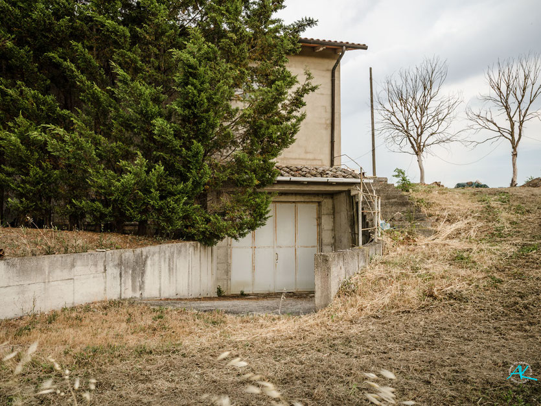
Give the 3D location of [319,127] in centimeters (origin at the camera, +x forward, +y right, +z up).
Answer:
(1292, 168, 262)

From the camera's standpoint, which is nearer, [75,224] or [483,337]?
[483,337]

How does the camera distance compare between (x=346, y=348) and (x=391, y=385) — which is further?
(x=346, y=348)

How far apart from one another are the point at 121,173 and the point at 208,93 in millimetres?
2812

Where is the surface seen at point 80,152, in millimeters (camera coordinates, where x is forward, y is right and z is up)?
(7441, -3874, 1021)

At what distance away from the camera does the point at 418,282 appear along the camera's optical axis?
655 cm

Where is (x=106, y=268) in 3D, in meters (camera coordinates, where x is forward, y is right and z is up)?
(6.88, -3.08, -1.22)

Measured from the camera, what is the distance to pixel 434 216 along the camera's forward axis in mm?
10442

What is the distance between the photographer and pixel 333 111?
1299cm

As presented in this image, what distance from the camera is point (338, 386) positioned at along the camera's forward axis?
134 inches

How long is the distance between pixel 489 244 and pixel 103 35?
32.9 ft

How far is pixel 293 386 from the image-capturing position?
3.42 m

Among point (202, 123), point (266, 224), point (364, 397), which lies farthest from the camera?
point (266, 224)

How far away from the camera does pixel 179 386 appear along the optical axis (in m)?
3.39

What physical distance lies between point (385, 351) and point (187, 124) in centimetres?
602

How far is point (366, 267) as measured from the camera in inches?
294

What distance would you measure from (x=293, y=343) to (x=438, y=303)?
2.71 m

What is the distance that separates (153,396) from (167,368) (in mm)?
603

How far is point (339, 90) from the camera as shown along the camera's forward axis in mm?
13146

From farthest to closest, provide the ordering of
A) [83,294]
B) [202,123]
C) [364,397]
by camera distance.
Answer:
1. [202,123]
2. [83,294]
3. [364,397]

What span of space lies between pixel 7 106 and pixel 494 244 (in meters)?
11.0

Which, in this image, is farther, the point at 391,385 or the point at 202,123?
the point at 202,123

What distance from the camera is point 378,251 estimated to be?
8.24 metres
